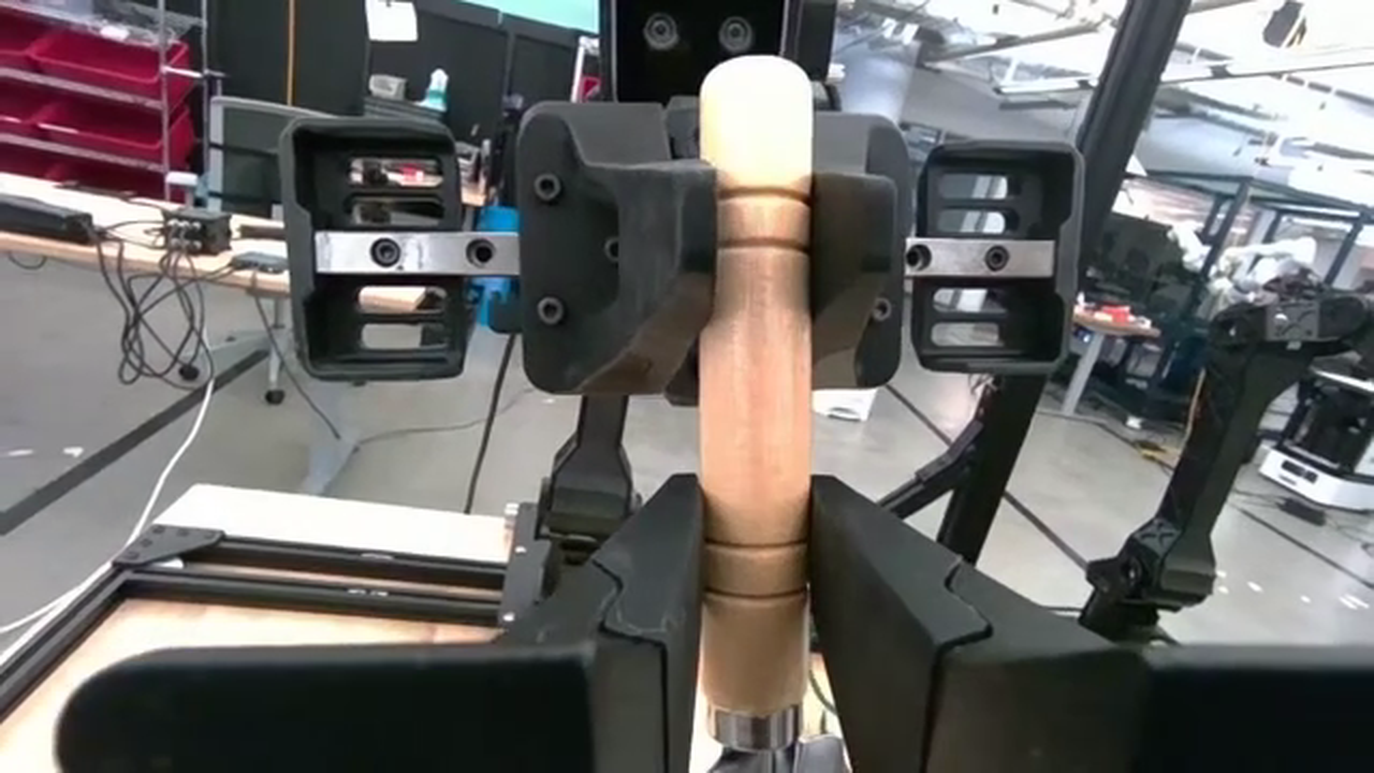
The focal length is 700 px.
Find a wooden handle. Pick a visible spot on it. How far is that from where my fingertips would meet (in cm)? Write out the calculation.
Where the fingertips would meet: pixel (757, 514), depth ~ 11.0 cm
Wooden handle: pixel (756, 89), depth ~ 9.4 cm
Ahead = object depth - fingertip depth = 9.4 - 11.0 = -1.6 cm
Right of the fingertips ~ -0.1 cm
Down from the fingertips ~ -6.0 cm
Total distance = sqrt(ahead**2 + right**2 + down**2) = sqrt((-1.6)**2 + (-0.1)**2 + (-6.0)**2) = 6.2 cm
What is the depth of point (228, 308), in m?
3.245
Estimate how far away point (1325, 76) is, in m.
4.543
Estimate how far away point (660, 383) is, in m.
0.134
